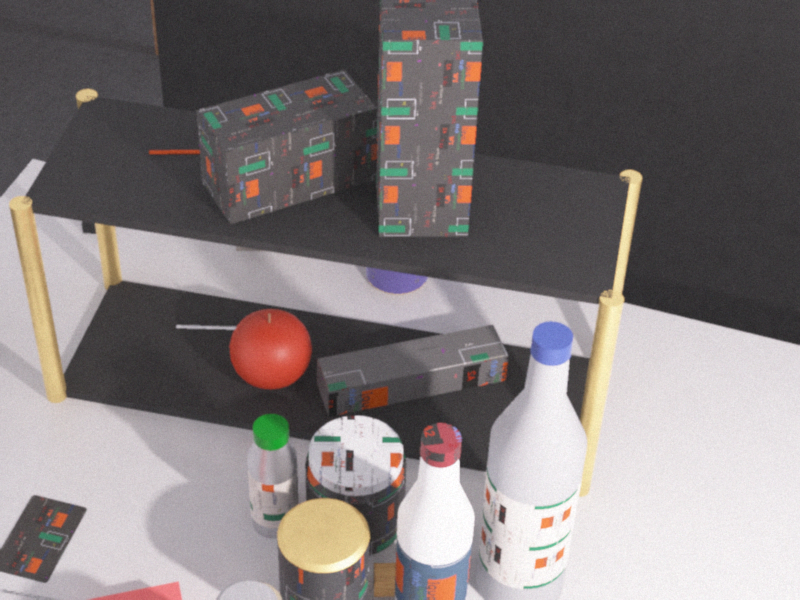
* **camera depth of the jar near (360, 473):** 1.3 metres.
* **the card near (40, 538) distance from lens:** 1.3 metres.
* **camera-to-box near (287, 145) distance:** 1.3 metres.
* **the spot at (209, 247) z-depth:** 1.6 metres.
